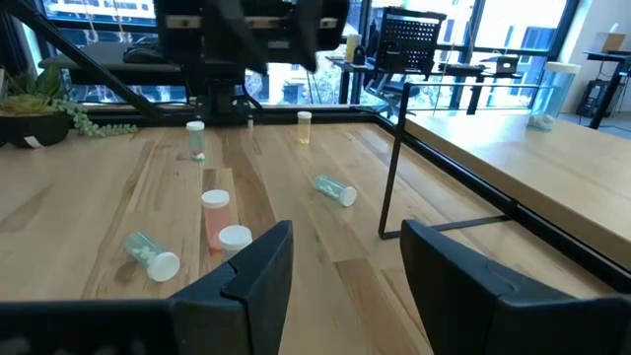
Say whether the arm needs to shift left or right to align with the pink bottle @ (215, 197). Left.
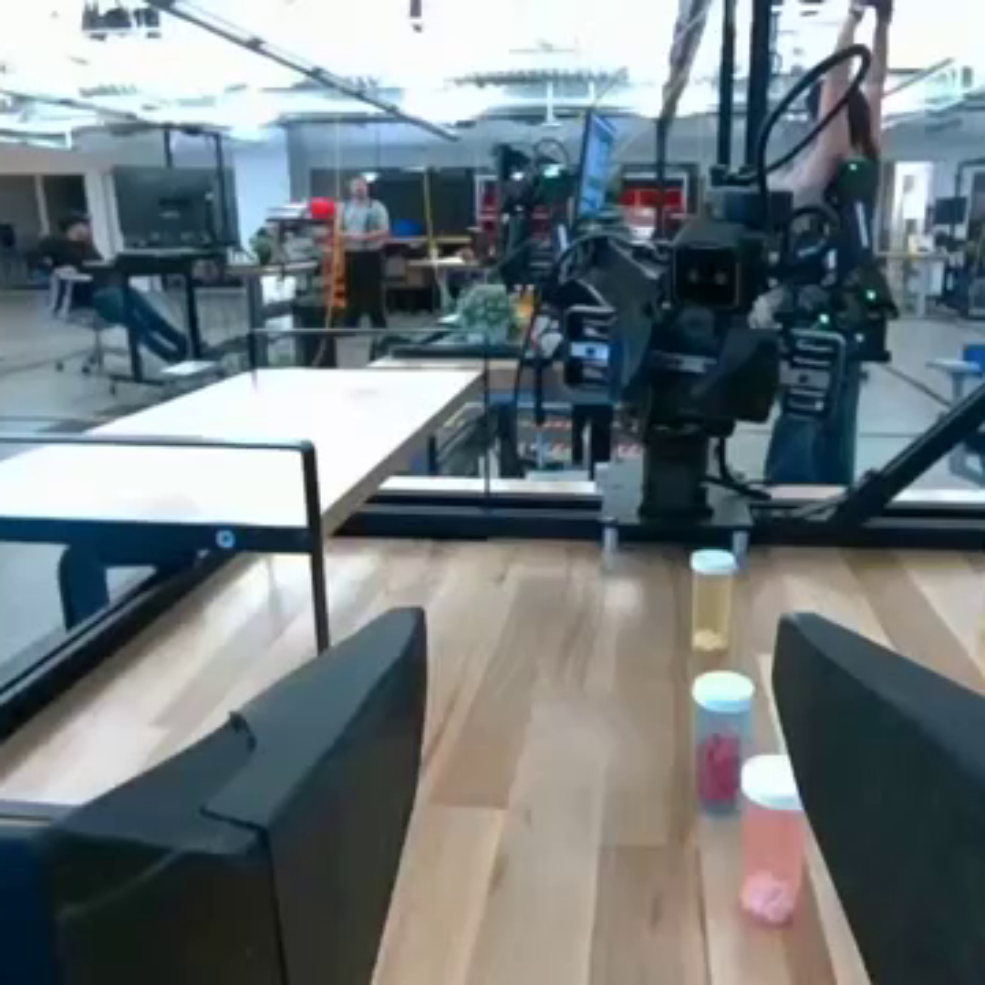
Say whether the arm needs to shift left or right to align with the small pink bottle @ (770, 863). Right.
